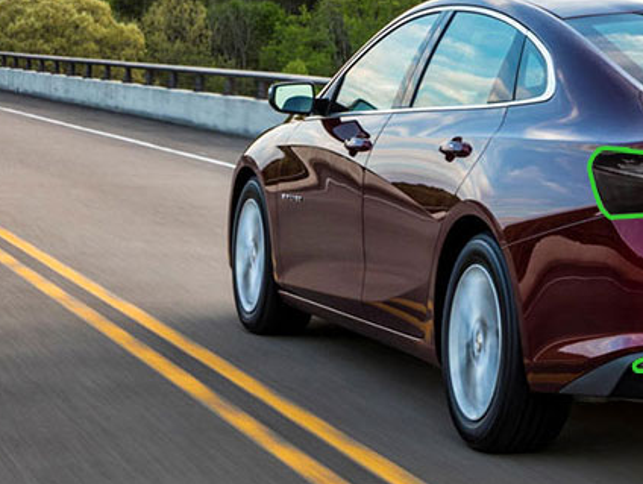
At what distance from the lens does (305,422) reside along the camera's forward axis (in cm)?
732

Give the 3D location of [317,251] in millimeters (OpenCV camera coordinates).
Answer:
(-16, 40, 8477)

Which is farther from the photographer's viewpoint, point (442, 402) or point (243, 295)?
point (243, 295)

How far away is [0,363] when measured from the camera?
8795 millimetres

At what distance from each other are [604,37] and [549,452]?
59.5 inches

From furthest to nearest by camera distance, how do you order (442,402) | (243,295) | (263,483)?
(243,295) → (442,402) → (263,483)

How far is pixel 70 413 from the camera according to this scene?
300 inches

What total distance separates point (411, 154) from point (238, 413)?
1.23 m

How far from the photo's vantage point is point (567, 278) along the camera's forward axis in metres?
6.12

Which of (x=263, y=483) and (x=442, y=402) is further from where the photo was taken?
(x=442, y=402)

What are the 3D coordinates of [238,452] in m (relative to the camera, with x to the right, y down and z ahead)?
(-0.29, 0.75, 6.82)

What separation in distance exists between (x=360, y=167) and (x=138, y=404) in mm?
1344

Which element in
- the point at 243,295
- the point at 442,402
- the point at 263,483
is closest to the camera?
the point at 263,483

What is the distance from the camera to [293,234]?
28.9 feet

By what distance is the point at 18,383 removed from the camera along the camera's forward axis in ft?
27.2

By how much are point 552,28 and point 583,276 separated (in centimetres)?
118

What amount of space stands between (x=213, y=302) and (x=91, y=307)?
0.68 meters

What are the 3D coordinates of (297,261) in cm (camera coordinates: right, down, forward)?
(-11, 9, 876)

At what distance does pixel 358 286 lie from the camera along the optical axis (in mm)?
7962

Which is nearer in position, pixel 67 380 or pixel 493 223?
pixel 493 223

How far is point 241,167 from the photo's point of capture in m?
9.71

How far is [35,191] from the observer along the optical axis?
688 inches

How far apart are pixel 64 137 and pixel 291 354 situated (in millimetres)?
17829
